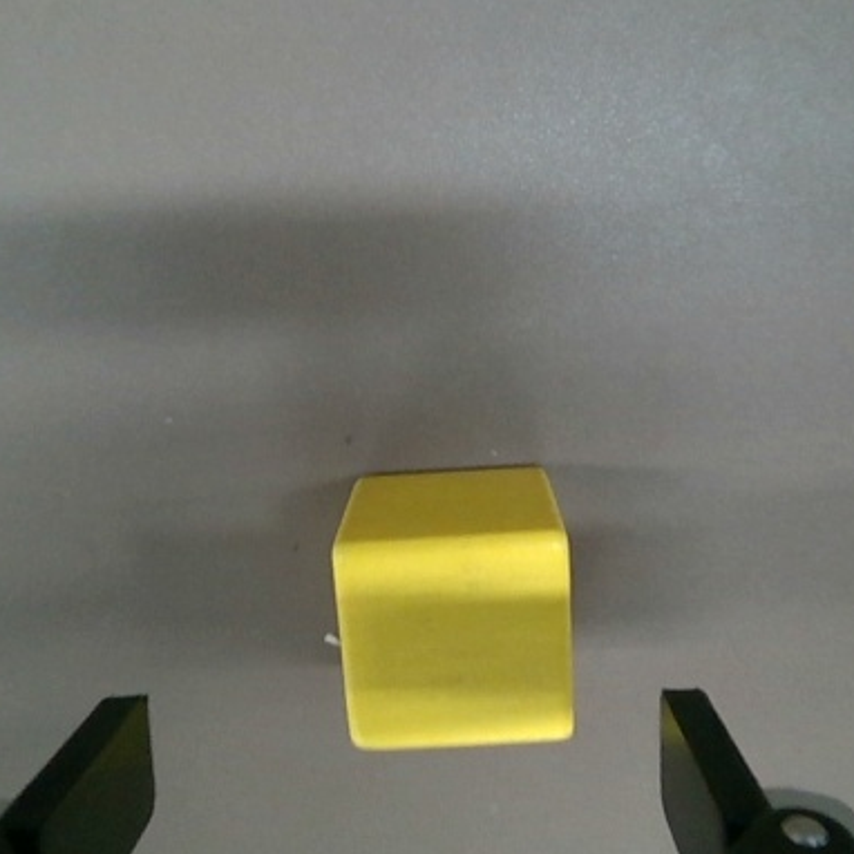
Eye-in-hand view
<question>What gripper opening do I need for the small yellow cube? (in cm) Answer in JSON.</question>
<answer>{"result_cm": 5.0}</answer>
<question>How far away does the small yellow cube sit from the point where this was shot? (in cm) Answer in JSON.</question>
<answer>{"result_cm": 18.3}</answer>
